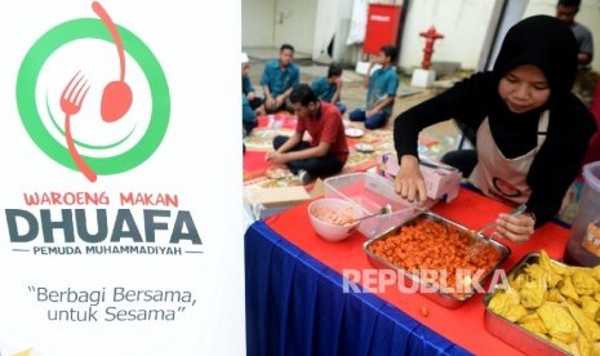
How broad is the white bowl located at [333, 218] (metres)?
about 0.133 m

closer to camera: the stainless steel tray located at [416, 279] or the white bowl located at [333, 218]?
the stainless steel tray

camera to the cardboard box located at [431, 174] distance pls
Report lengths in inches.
about 54.0 in

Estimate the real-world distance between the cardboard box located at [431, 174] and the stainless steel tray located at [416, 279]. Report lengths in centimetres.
about 38.1 cm

